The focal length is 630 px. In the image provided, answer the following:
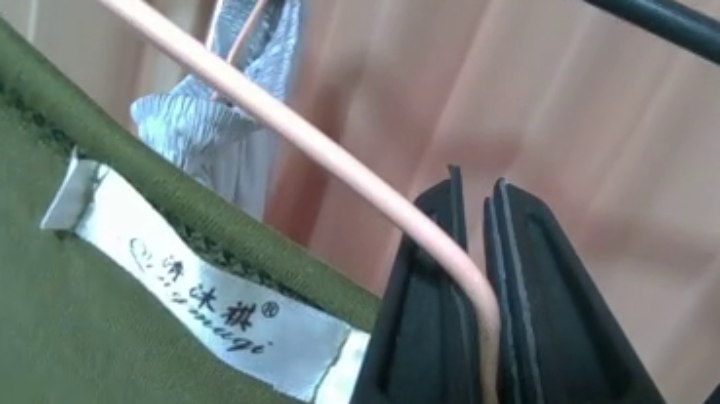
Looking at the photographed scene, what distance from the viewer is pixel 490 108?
60.9 cm

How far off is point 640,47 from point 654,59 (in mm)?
17

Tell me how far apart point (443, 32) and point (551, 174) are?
17.5 cm

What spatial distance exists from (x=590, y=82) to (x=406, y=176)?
20.8 centimetres

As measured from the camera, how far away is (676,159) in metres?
0.587

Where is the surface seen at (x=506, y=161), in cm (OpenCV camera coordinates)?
(14.8, -4.1, 63.2)

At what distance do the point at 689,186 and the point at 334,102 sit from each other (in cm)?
36.1

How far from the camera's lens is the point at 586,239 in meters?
0.650

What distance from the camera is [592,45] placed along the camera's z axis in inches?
21.90

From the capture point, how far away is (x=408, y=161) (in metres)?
0.661

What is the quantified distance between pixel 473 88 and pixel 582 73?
0.334ft

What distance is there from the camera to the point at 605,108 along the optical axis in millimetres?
579

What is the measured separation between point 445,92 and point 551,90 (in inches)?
3.92

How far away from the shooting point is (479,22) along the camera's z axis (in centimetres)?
57.6

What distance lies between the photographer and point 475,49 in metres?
0.587

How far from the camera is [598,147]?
1.968 ft

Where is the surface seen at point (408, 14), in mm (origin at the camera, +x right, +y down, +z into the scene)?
(46, -170, 586)

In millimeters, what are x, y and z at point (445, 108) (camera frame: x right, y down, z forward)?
(85, -91, 620)
